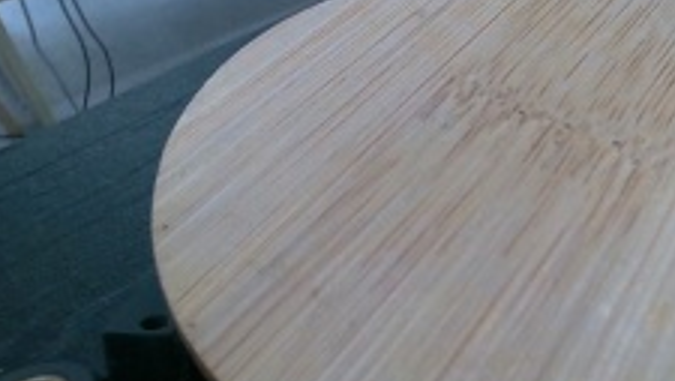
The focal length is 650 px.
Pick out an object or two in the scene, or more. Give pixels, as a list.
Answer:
- lid (544, 241)

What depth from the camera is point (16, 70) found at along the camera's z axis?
5.663ft

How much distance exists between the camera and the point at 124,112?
22.6 cm

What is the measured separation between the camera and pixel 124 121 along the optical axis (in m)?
0.223

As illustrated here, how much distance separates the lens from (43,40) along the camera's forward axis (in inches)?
75.38
